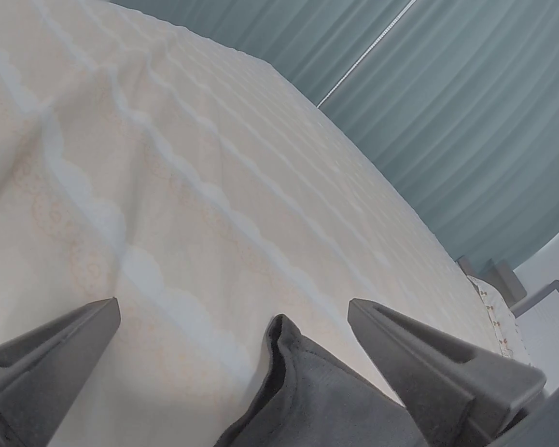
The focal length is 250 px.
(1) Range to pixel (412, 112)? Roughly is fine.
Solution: 45 inches
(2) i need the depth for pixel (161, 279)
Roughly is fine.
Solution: 4 inches
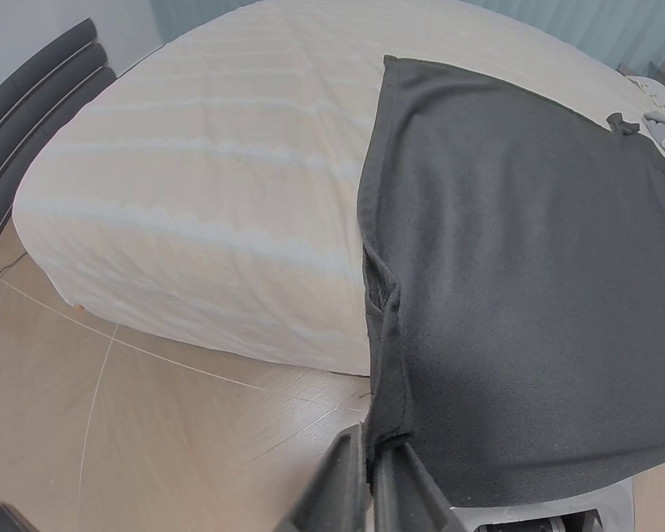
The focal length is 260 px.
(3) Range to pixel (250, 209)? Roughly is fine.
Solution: 7 inches
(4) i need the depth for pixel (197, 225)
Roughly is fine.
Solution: 7 inches
